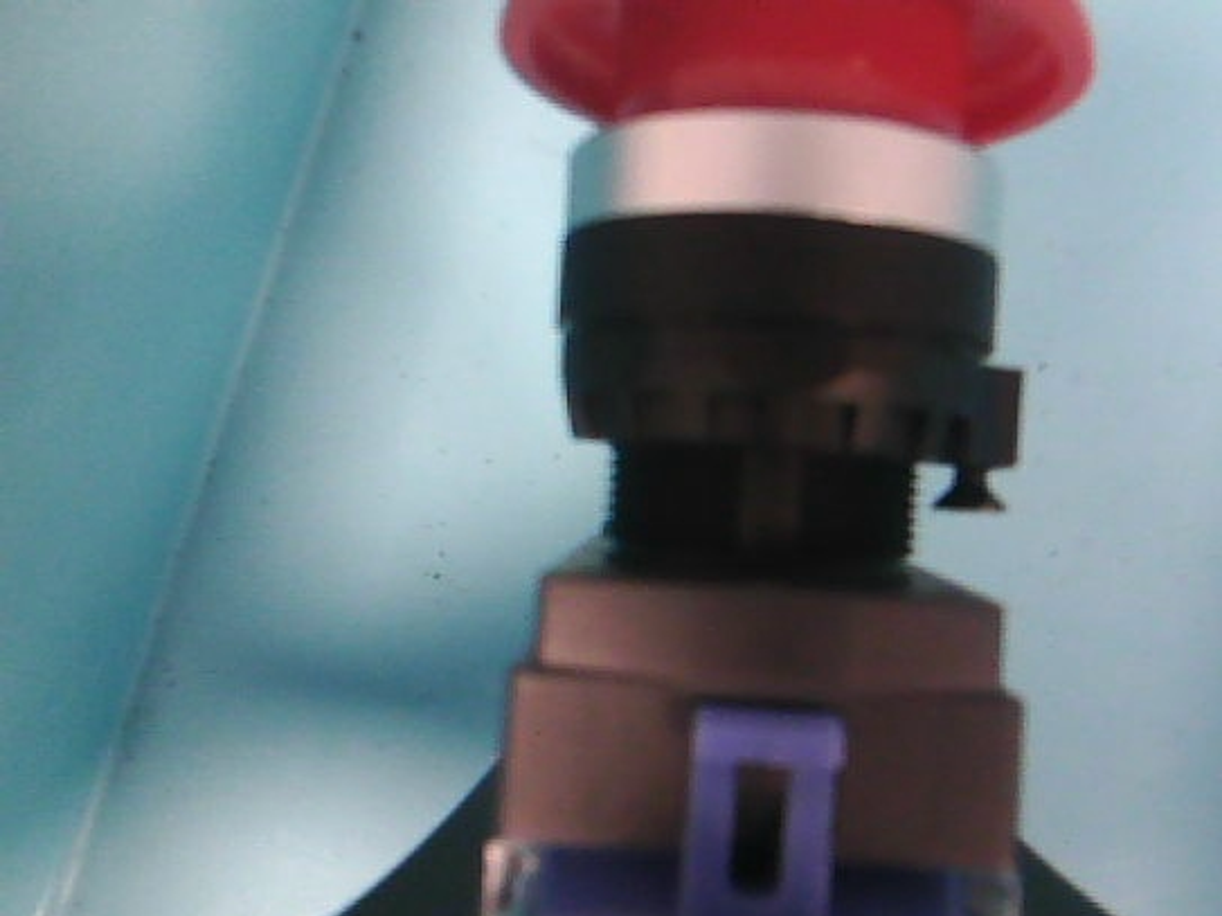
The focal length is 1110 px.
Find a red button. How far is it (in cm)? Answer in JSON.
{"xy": [973, 68], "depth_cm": 8.0}
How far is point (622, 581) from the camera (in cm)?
6.5
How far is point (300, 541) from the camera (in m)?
0.162
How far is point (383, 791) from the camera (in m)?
0.158
